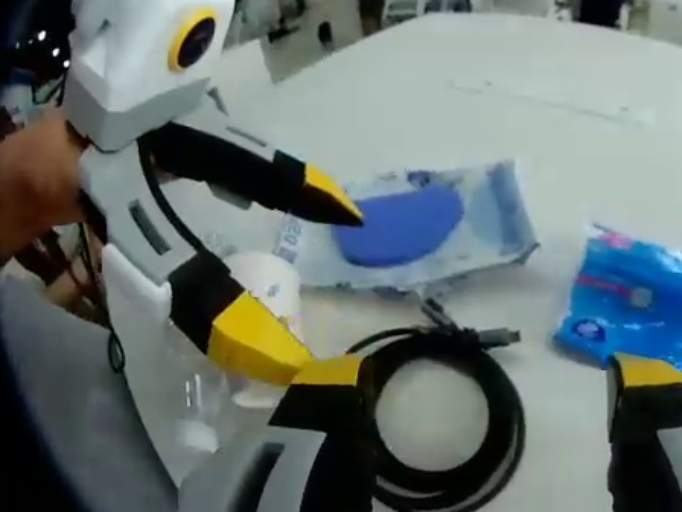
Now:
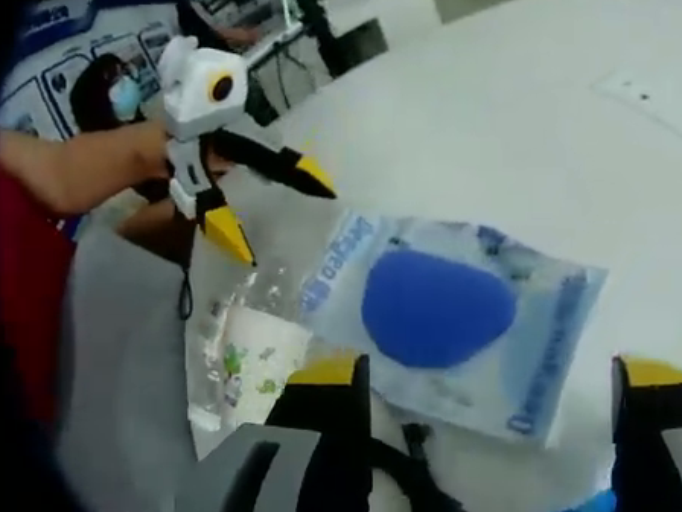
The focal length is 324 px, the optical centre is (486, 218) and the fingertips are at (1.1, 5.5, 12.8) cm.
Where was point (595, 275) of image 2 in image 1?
[507, 161]
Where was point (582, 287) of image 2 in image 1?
[502, 170]
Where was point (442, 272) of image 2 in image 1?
[396, 200]
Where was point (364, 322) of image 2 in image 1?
[347, 258]
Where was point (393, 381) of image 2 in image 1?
[395, 276]
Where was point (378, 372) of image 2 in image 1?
[380, 276]
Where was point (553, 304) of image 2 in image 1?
[487, 184]
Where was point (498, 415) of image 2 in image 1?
[491, 253]
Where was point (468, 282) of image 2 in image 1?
[419, 198]
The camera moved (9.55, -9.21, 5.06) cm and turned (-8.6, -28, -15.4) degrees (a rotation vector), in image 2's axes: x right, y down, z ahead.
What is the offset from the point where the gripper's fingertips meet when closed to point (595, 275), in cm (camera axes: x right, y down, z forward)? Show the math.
Match in image 1: (507, 161)
Lens distortion: small
With the camera's turn undone = (507, 161) rotated by (8.6, 28, 15.4) degrees = (717, 127)
Parallax in y = 127 - 275 = -148 px
Pixels from centre = 127 - 218 = -91 px
Depth = (focal length · move down - pixels from centre · move ahead) / parallax = (324 · (-9.21) - (-91) · 5.06) / (-148) = (-2984.04 - (-460.46)) / (-148) = -2523.58 / (-148) = 17.1 cm
Right of the camera ≈ 6.1 cm
Down from the camera ≈ 3.1 cm
Offset = (right, down, depth) - fingertips = (6.1, 3.1, 17.1) - (1.1, 5.5, 12.8) = (5.0, -2.4, 4.3) cm
Between the fingers? no
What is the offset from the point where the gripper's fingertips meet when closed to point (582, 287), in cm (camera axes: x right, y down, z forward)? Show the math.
Match in image 1: (502, 170)
Lens distortion: small
With the camera's turn undone = (502, 170) rotated by (8.6, 28, 15.4) degrees = (705, 137)
Parallax in y = 137 - 287 = -150 px
Pixels from centre = 137 - 218 = -81 px
Depth = (focal length · move down - pixels from centre · move ahead) / parallax = (324 · (-9.21) - (-81) · 5.06) / (-150) = (-2984.04 - (-409.86)) / (-150) = -2574.18 / (-150) = 17.2 cm
Right of the camera ≈ 5.3 cm
Down from the camera ≈ 3.8 cm
Offset = (right, down, depth) - fingertips = (5.3, 3.8, 17.2) - (1.1, 5.5, 12.8) = (4.2, -1.7, 4.4) cm
Between the fingers? no
